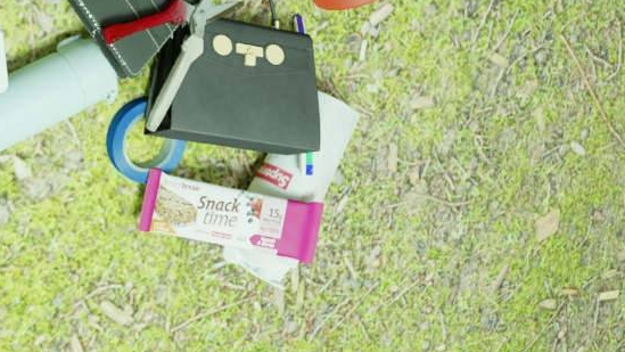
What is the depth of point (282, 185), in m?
1.158
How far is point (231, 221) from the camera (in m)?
1.129
